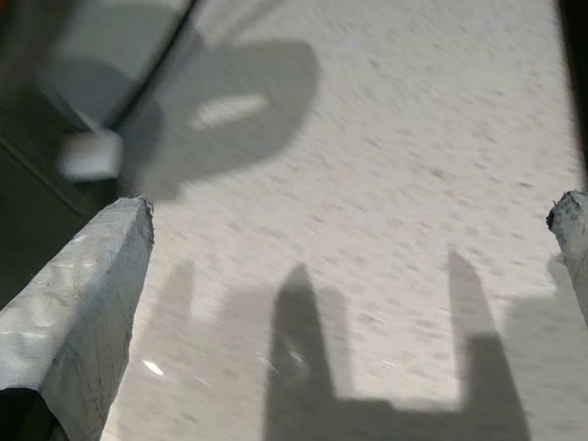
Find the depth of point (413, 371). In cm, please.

about 18.8 centimeters

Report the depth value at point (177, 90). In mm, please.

about 298 millimeters

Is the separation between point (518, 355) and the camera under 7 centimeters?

no

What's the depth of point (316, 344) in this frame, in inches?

about 8.0 inches

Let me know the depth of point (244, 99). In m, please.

about 0.282 meters

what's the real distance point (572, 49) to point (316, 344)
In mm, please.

about 182 millimeters

